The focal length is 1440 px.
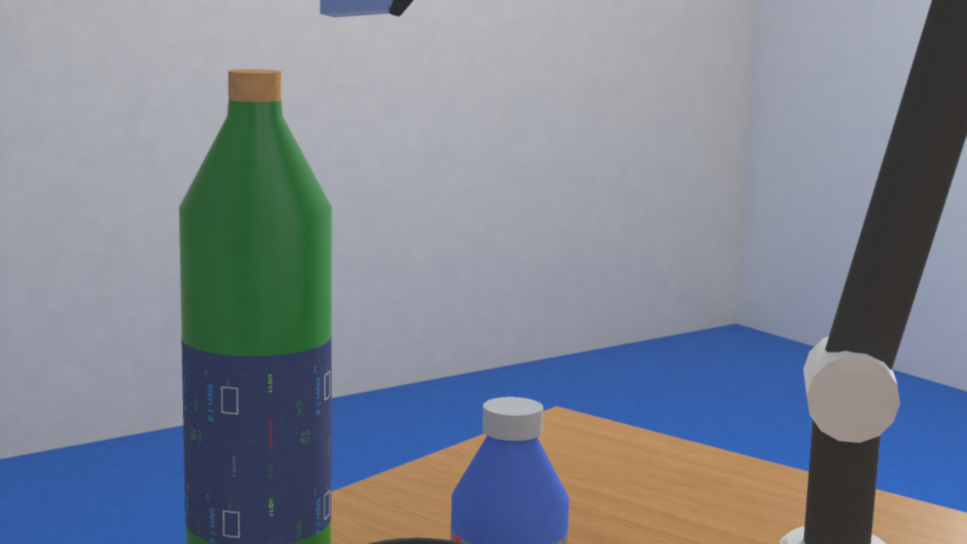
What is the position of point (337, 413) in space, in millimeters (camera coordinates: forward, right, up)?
(4088, -414, -401)

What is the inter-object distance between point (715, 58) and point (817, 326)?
974 mm

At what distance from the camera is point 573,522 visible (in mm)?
991

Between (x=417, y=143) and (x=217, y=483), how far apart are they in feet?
11.305

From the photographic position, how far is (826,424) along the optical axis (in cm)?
83.5

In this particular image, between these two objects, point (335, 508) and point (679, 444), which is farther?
point (679, 444)

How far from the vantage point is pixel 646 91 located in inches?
186.85

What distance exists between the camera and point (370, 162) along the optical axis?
13.641 ft

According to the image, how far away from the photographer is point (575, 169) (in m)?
4.626

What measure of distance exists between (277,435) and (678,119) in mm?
4148

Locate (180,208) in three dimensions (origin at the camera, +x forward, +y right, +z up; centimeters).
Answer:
(82.4, -17.3, 3.6)

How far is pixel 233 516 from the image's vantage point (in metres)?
0.835

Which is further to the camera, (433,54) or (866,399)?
(433,54)

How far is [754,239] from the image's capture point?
5104mm

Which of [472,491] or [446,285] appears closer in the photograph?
[472,491]

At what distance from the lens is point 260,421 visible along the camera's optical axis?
2.699ft

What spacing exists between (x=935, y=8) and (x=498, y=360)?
12.531ft
